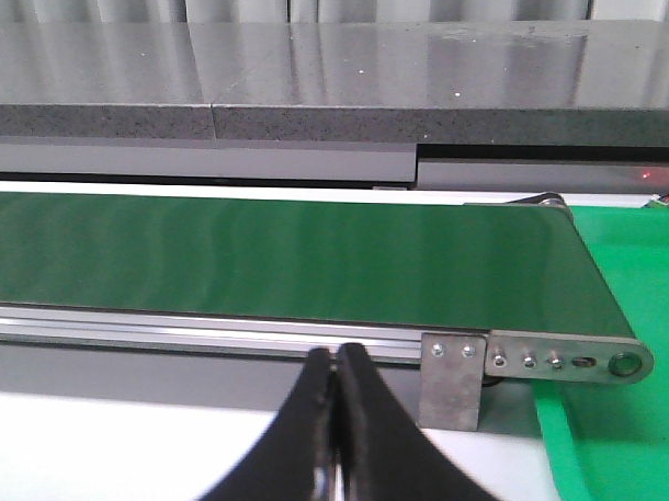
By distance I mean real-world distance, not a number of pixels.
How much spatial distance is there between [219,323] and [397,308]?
0.327 ft

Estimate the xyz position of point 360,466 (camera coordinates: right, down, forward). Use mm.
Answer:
(3, 29, 72)

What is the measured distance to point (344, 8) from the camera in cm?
109.9

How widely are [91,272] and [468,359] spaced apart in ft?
0.769

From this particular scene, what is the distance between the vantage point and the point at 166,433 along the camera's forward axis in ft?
1.051

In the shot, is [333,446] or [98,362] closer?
[333,446]

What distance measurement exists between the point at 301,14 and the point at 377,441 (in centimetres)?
114.3

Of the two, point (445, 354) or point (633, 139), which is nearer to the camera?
point (445, 354)

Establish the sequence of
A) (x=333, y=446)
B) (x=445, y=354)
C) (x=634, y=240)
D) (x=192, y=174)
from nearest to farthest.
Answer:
(x=333, y=446)
(x=445, y=354)
(x=634, y=240)
(x=192, y=174)

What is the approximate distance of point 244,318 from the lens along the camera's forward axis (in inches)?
11.82

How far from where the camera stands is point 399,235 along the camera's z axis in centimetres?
37.5

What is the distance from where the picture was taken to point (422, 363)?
296mm

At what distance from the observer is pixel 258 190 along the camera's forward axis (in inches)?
24.14

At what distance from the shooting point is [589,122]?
1.755ft

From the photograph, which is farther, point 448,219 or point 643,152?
point 643,152

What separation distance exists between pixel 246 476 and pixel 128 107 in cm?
58.2

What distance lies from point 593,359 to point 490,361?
5.0cm

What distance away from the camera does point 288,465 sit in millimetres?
72

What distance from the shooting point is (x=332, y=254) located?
35.4 centimetres

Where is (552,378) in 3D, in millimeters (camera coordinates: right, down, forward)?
(113, 67, 285)

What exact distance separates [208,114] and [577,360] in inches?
17.37

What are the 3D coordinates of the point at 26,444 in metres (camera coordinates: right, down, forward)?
(-0.177, 0.112, 0.315)

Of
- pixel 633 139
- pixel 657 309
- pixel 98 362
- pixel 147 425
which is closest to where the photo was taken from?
pixel 147 425
